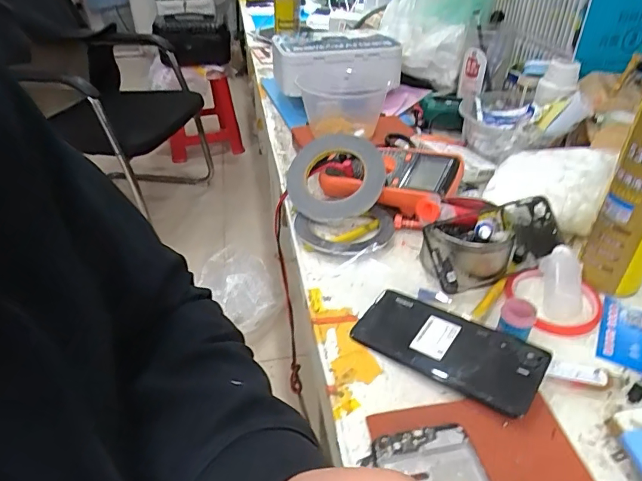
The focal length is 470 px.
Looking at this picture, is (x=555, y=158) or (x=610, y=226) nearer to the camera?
(x=610, y=226)

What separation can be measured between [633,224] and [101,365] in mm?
454

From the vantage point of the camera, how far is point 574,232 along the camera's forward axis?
1.825 ft

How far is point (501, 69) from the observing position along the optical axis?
2.975ft

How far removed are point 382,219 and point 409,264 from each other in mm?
86

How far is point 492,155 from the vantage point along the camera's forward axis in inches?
27.40

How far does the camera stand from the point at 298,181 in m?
0.624

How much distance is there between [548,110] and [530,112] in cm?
2.6

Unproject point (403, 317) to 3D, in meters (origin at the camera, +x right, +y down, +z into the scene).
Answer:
(0.080, 0.075, 0.453)

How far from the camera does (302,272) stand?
1.731 feet

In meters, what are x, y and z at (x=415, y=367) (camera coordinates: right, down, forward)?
(0.083, 0.112, 0.413)

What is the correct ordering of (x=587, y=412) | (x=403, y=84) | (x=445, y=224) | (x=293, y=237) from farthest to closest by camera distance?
(x=403, y=84) > (x=293, y=237) > (x=445, y=224) > (x=587, y=412)

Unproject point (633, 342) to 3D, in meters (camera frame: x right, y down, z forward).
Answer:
(0.295, 0.096, 0.437)

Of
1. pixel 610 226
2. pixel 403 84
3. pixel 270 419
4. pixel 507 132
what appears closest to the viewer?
pixel 270 419

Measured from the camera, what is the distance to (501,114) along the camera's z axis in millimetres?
743

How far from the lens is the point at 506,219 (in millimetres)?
524

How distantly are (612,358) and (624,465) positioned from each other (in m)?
0.109

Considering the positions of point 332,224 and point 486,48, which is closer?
point 332,224

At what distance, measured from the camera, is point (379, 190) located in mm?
585

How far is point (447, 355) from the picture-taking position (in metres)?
0.411

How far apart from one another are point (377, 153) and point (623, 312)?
33.3 cm

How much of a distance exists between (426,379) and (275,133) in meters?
0.574

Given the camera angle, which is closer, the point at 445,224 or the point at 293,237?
the point at 445,224
